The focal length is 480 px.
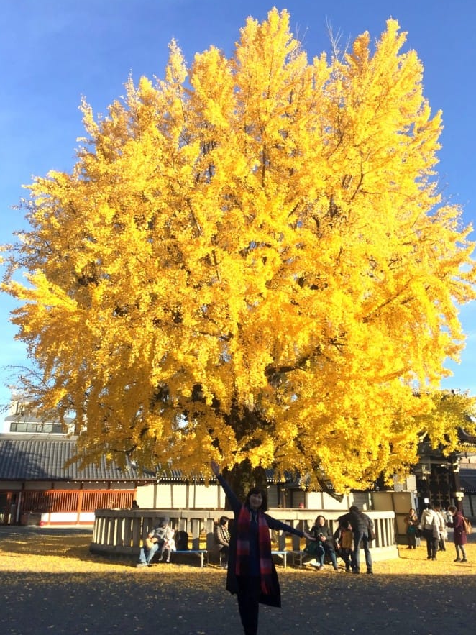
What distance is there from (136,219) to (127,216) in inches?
29.9

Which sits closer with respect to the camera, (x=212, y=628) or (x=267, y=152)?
(x=212, y=628)

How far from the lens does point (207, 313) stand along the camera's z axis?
801cm

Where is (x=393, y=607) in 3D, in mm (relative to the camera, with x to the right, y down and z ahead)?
(1953, 3635, 5961)

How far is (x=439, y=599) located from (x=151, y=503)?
2640 cm

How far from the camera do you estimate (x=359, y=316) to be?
7.98 m

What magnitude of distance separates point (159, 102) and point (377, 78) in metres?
4.98

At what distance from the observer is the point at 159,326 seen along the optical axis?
802 cm

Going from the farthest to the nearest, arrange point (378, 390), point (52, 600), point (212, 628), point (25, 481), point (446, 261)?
1. point (25, 481)
2. point (446, 261)
3. point (378, 390)
4. point (52, 600)
5. point (212, 628)

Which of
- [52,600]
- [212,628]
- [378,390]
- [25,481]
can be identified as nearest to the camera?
[212,628]

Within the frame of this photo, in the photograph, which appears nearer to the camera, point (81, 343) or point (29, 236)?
point (81, 343)

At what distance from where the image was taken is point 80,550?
1324 cm

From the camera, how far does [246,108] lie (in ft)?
35.2

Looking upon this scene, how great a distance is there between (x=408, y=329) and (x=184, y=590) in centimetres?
565

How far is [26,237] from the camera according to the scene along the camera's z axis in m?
10.3

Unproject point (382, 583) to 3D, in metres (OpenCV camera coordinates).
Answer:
(2.43, 4.47, 7.99)

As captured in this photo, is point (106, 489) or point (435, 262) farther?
point (106, 489)

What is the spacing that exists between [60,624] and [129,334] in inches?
159

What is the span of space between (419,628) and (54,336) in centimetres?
667

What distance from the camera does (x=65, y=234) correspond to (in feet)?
30.2

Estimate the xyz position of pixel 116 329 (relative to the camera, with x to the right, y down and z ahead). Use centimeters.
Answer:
(-192, 18, 764)

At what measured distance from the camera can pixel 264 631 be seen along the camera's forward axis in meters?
4.85

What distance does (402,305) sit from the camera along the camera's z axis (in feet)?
26.8
